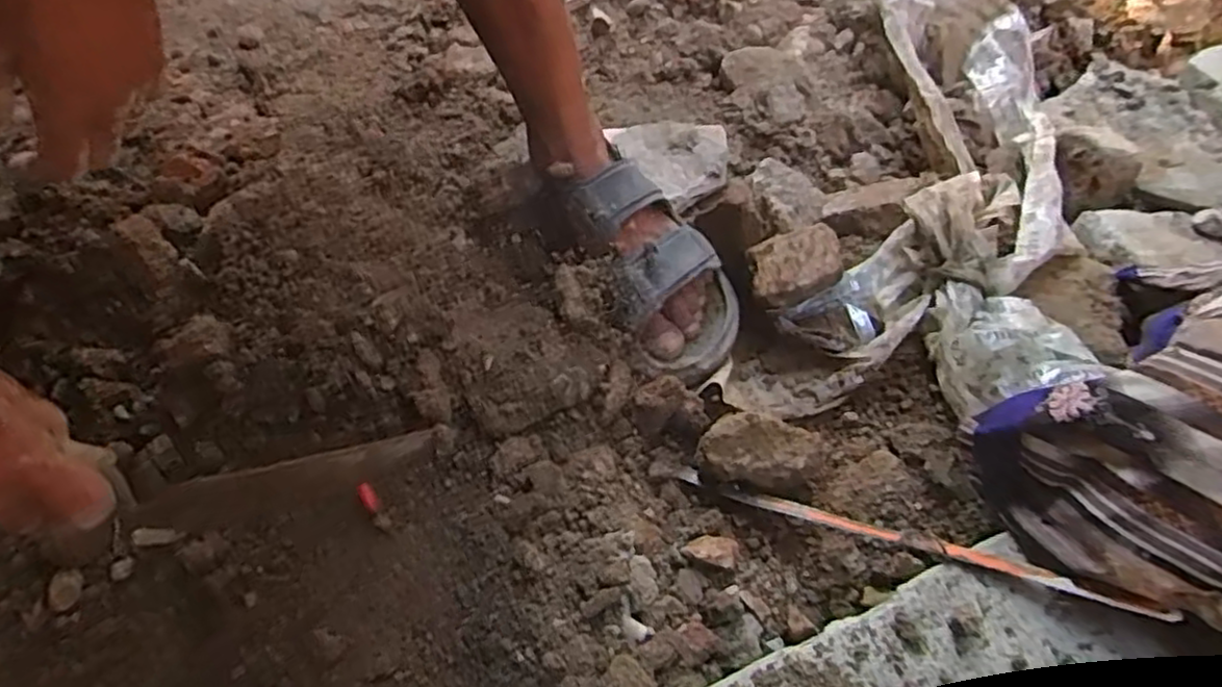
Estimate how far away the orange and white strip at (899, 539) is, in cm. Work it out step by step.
Endpoints: (674, 472), (1183, 618)
True span: about 30.7 cm
Span in pixels = sqrt((1183 - 674)^2 + (618 - 472)^2) = 530 px
Focal length: about 740 px
Depth = focal length * true span / span in pixels = 740 * 30.7 / 530 = 42.9 cm
